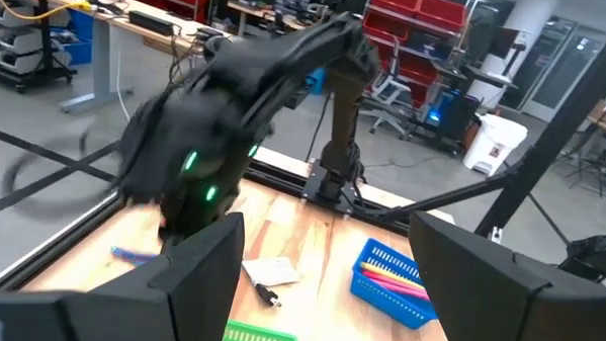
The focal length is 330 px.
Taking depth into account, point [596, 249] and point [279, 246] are 69cm apart.
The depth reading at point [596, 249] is 72cm.
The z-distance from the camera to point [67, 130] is 220cm.
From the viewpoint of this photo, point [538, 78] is 457cm away.
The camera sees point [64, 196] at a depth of 169cm.
